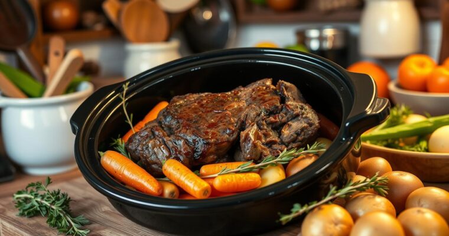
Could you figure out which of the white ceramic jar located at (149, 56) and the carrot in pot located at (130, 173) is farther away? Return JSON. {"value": "white ceramic jar"}
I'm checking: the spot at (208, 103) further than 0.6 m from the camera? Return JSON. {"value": true}
